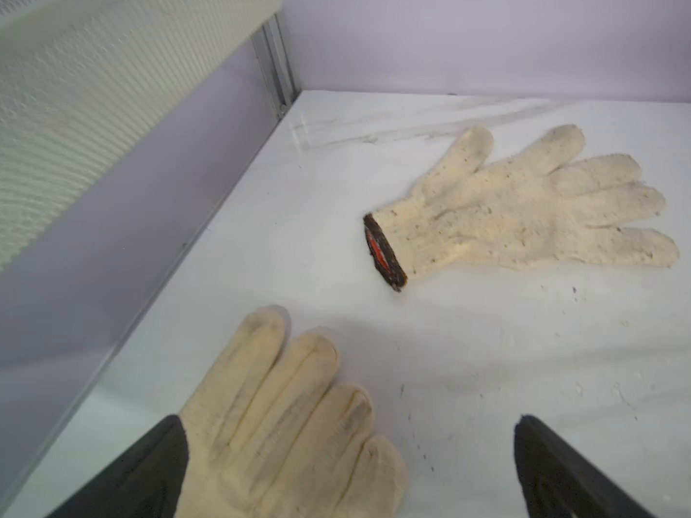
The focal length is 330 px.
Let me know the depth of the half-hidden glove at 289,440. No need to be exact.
182mm
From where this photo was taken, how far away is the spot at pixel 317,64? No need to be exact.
424mm
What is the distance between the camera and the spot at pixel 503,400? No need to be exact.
181mm
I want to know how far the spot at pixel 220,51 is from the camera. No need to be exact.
169mm
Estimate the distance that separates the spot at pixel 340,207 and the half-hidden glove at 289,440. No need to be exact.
174mm
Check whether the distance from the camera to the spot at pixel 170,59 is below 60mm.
no
